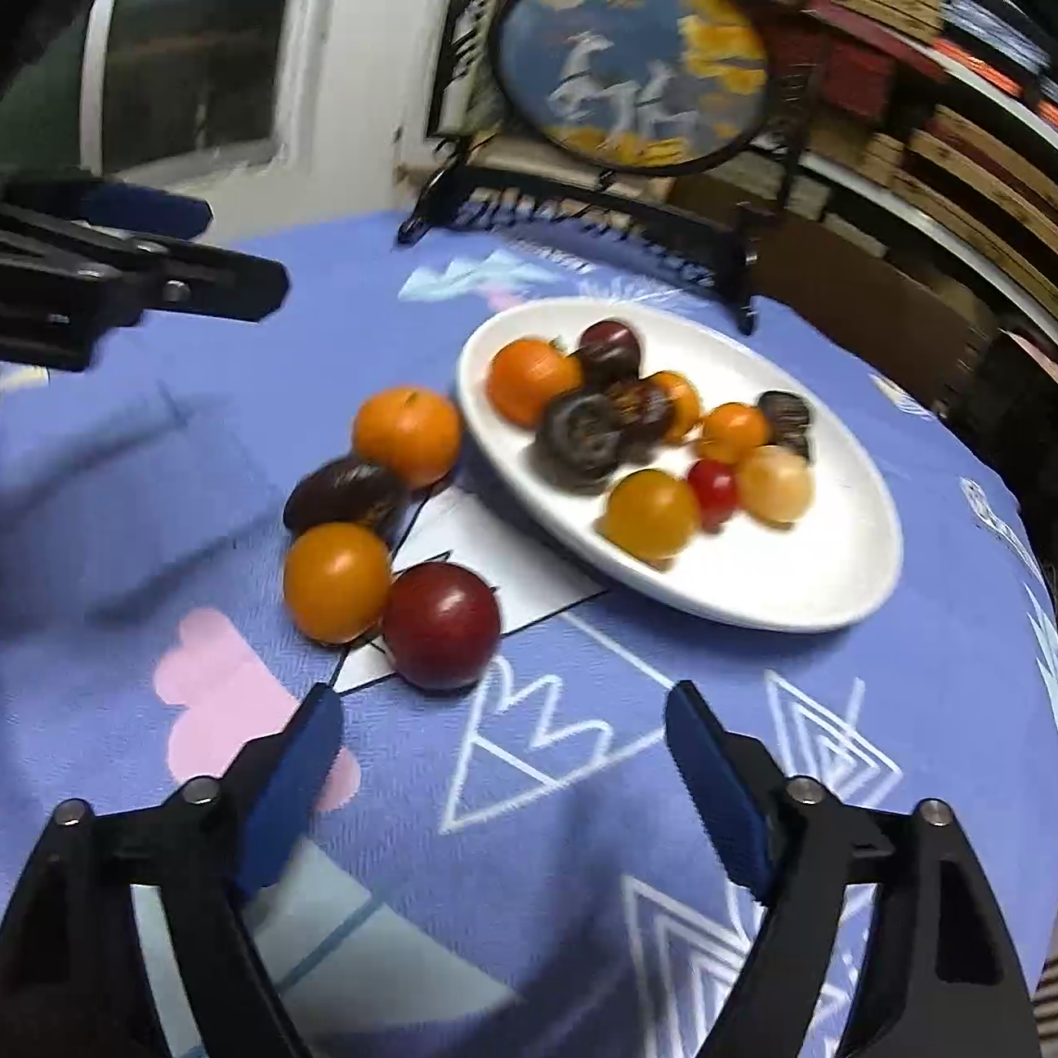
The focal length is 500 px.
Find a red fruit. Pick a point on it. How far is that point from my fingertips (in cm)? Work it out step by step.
Where the fingertips would meet: pixel (510, 694), depth: about 12.9 cm
Red fruit: pixel (441, 613), depth: about 14.1 cm
Ahead = object depth - fingertip depth = 14.1 - 12.9 = 1.2 cm
Right of the fingertips: about -1.9 cm
Down from the fingertips: about -2.0 cm
Total distance = sqrt(ahead^2 + right^2 + down^2) = sqrt(1.2^2 + (-1.9)^2 + (-2.0)^2) = 3.0 cm
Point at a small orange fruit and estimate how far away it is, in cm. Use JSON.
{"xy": [404, 429], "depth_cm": 19.1}
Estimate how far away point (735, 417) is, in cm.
23.9
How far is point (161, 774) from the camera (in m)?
0.118
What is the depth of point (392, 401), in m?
0.195
